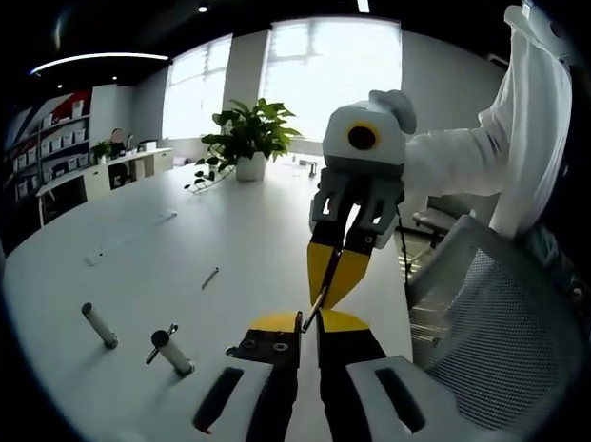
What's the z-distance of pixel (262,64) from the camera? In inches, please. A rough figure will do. 83 inches
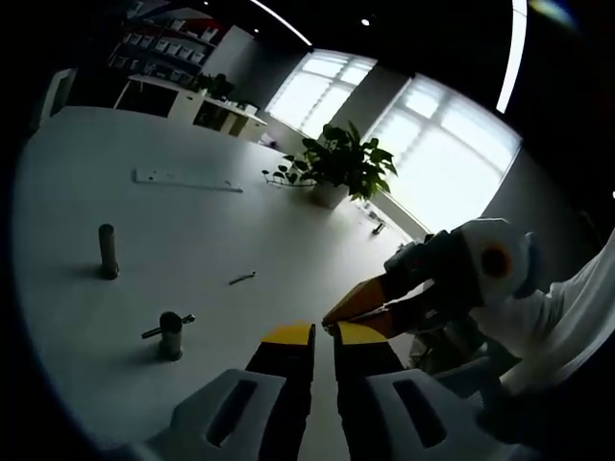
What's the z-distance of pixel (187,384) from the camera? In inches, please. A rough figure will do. 5 inches
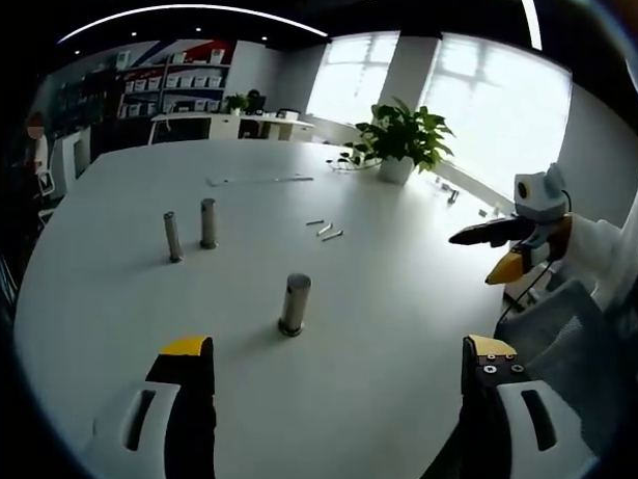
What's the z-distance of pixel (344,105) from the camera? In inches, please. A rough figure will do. 126 inches
